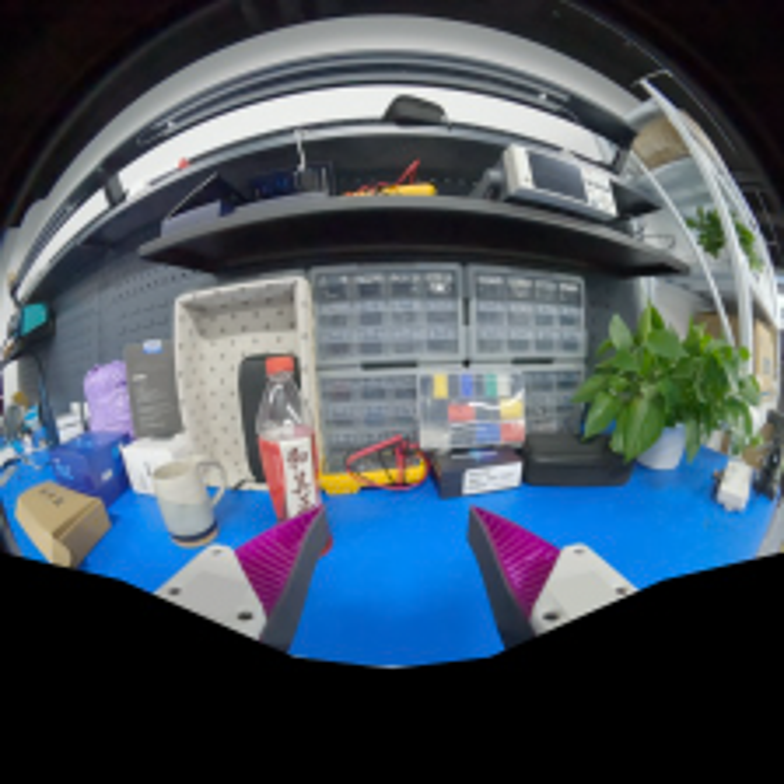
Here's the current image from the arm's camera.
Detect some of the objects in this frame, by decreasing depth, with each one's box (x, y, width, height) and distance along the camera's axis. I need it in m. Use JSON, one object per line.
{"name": "clear plastic organizer box", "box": [318, 371, 98, 101], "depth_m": 0.561}
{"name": "clear plastic organizer box", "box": [466, 266, 122, 94], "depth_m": 0.540}
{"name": "clear plastic organizer box", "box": [312, 262, 154, 106], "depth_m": 0.530}
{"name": "clear plastic organizer box", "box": [416, 364, 168, 88], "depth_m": 0.512}
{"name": "fabric storage basket", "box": [175, 276, 143, 214], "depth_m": 0.498}
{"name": "black case", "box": [238, 354, 63, 129], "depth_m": 0.448}
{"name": "black case", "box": [522, 434, 112, 52], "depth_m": 0.437}
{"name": "white ceramic mug", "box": [154, 455, 74, 91], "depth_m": 0.293}
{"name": "plastic bottle", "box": [256, 357, 66, 165], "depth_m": 0.290}

